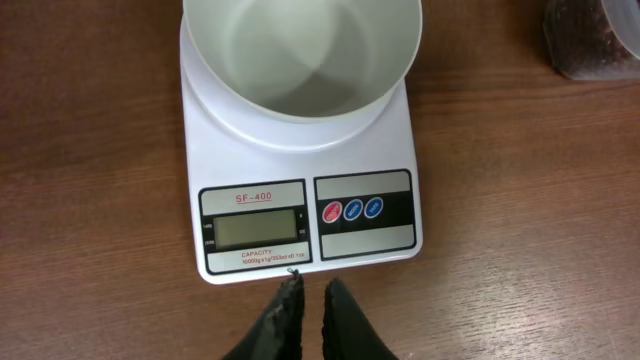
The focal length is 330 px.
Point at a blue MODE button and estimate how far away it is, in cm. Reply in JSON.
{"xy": [374, 205], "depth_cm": 22.2}
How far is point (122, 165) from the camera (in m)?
0.221
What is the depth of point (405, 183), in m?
0.225
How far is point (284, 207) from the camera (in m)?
0.213
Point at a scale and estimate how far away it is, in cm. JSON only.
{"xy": [305, 194], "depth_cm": 21.5}
